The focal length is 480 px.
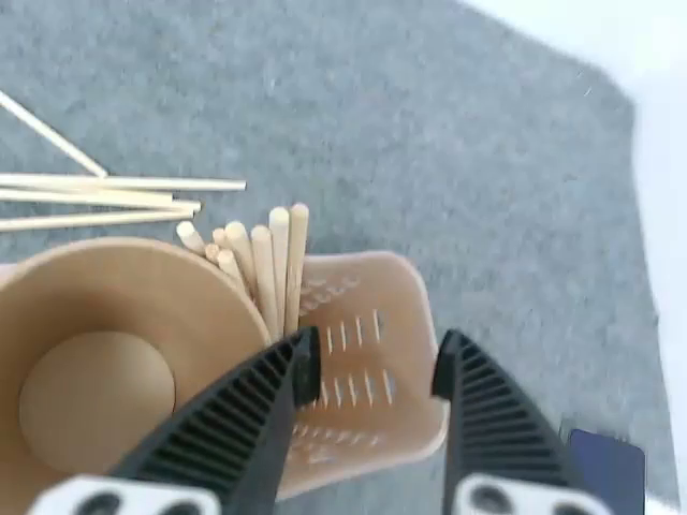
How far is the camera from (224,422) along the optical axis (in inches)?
3.56

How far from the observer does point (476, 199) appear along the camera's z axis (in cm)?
43.8

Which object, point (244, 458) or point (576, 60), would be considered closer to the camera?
point (244, 458)

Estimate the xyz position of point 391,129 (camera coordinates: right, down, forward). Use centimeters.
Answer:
(3.2, -11.1, 41.8)

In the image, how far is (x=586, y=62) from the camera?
0.575 m

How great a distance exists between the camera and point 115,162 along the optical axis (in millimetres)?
307

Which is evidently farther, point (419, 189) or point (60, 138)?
point (419, 189)

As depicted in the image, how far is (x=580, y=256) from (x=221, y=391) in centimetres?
45.4

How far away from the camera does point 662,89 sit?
550 mm

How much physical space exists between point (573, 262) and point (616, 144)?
190 mm

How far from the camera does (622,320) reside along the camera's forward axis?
47.8 cm

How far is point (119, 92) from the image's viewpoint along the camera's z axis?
0.322m

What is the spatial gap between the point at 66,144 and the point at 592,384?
0.450 meters

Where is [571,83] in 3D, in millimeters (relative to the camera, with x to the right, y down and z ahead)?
(252, -203, 564)

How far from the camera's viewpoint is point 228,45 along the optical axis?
1.218ft

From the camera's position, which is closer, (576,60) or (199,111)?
(199,111)

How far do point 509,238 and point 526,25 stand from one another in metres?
0.263
